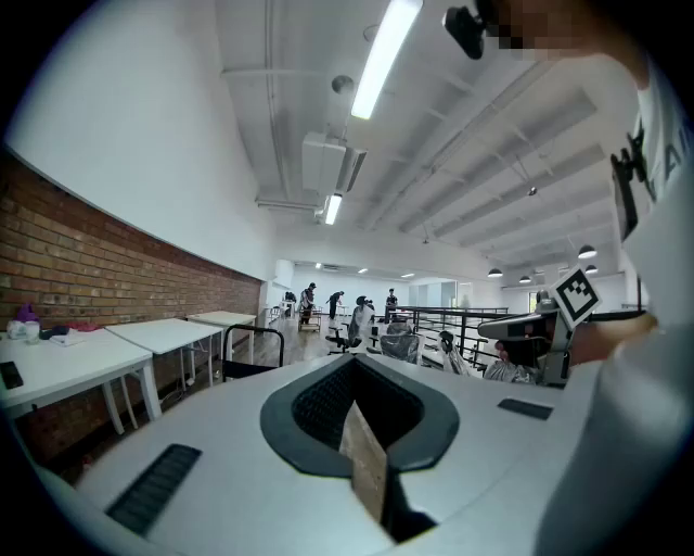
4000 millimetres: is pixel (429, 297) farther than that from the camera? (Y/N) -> Y.
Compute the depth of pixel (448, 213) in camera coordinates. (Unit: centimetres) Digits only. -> 377.1
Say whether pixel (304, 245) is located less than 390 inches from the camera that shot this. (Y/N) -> Y.
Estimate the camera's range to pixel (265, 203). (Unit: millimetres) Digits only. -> 2739
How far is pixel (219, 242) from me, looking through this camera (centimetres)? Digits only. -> 171.3
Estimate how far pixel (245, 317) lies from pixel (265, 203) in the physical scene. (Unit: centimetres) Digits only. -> 209.7
